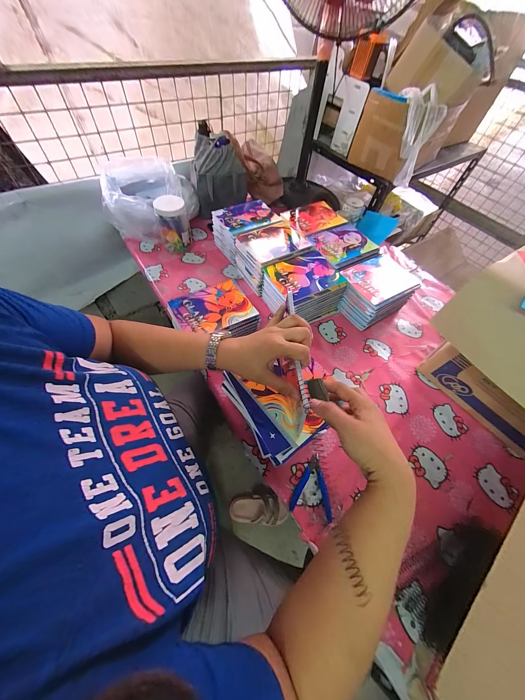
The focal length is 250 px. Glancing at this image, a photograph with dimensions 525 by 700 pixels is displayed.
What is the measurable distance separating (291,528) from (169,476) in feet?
3.270

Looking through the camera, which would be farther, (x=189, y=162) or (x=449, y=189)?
(x=449, y=189)

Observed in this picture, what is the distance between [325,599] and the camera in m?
0.233

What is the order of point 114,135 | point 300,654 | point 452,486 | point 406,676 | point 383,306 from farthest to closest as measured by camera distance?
1. point 114,135
2. point 383,306
3. point 452,486
4. point 406,676
5. point 300,654

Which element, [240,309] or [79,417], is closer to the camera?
[79,417]

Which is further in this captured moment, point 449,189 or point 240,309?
point 449,189

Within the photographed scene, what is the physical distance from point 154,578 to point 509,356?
0.639 metres

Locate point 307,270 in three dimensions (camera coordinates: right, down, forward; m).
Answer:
(0.131, -0.232, 0.712)

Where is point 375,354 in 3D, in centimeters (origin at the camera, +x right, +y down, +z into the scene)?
(32.5, 1.3, 70.3)

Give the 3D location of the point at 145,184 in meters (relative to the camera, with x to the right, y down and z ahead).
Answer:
(-0.401, -0.568, 0.840)

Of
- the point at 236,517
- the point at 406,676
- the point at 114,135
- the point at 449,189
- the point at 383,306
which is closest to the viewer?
the point at 406,676

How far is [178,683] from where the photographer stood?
140 mm

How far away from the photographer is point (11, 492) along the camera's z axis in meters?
0.158

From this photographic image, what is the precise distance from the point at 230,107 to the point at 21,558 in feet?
4.352

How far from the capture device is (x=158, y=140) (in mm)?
858

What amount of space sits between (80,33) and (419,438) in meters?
1.482

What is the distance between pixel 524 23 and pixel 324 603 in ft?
6.332

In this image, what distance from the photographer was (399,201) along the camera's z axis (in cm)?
127.8

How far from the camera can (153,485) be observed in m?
0.241

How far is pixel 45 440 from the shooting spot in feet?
0.642

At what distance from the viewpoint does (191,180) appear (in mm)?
897

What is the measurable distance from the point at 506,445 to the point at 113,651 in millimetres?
809

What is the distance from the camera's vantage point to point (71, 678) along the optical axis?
0.123 metres
